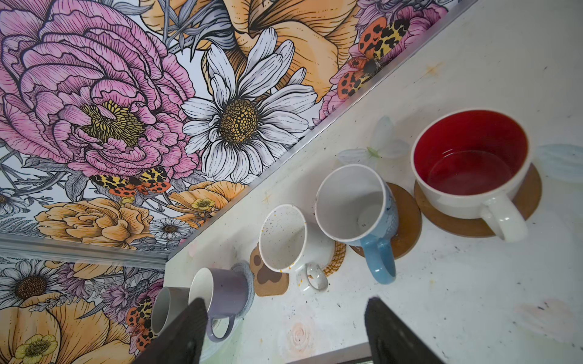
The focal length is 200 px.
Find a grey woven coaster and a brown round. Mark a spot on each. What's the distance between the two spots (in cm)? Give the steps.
Grey woven coaster: at (249, 277), depth ≈ 44.1 cm
Brown round: at (407, 220), depth ≈ 27.1 cm
Gap across the image ≈ 27.5 cm
Depth gap = 44.1 − 27.1 = 17.0 cm
Straight-line distance = √(gap across the image² + depth gap²) = √(27.5² + 17.0²) = 32.3 cm
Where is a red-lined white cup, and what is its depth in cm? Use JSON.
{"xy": [473, 164], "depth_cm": 23.7}
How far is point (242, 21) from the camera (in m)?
0.303
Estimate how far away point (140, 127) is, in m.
0.393
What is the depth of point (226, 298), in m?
0.382
